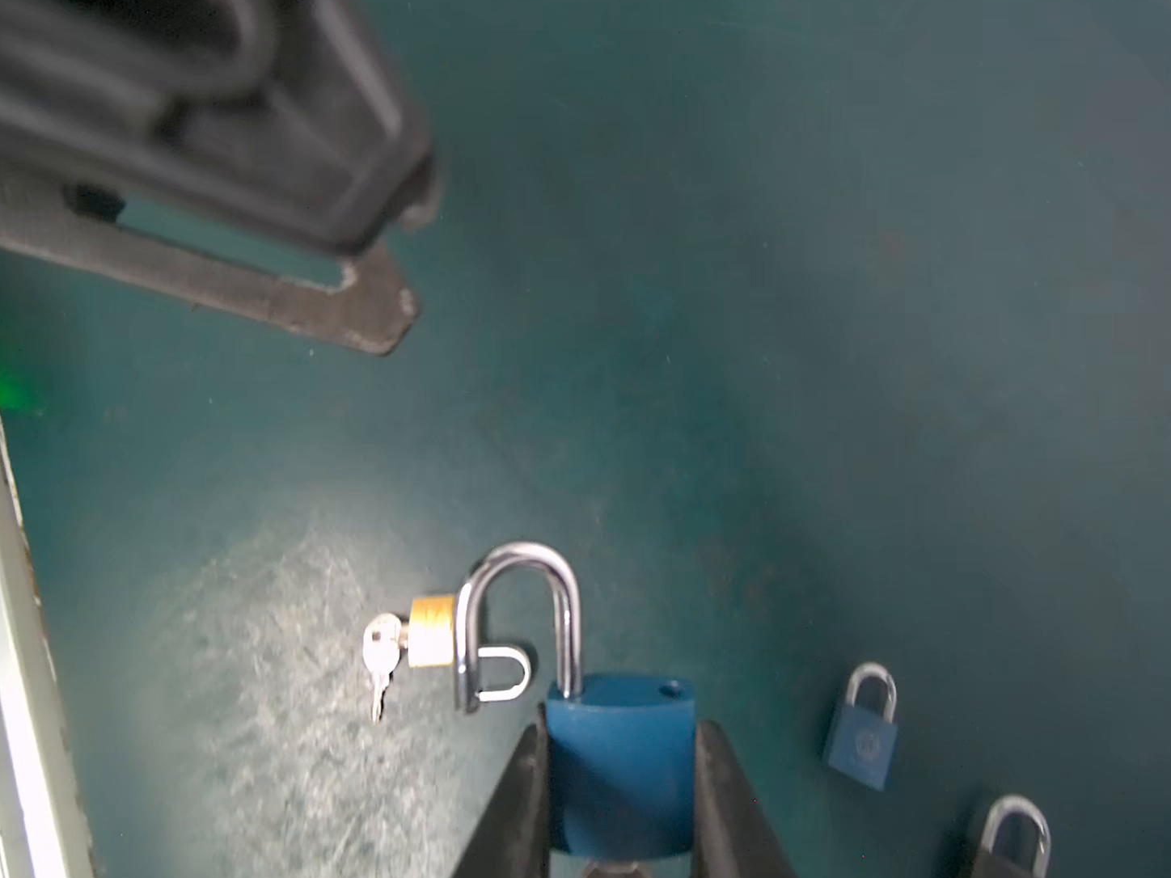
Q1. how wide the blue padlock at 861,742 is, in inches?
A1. I'd estimate 1.0 inches.

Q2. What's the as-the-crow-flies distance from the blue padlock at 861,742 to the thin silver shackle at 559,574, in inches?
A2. Just about 7.4 inches.

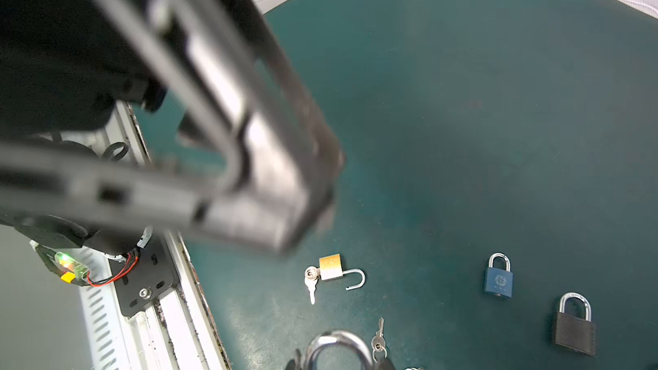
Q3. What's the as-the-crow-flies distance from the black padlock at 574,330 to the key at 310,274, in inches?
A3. Just about 10.2 inches.

